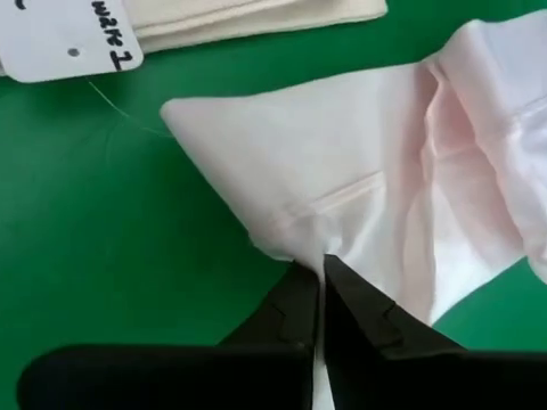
depth of the paper tag at 57,41
(Unit: mm)
104
How far would I have to move to get from the spot at pixel 327,125 to the paper tag at 57,41 in a straight line? (Unit: mm)
92
What's the distance from my viewpoint to the spot at pixel 54,312? (Unit: mm)
113
How far would I have to move to get from the white cloth at 403,160 to the spot at pixel 339,106 in a straight line? (Unit: mm)
40
What distance separates the white cloth at 403,160 from the camera? (Unit: mm)
162
Who is nearer to the camera, the spot at pixel 327,125 or the spot at pixel 287,224?
spot at pixel 287,224
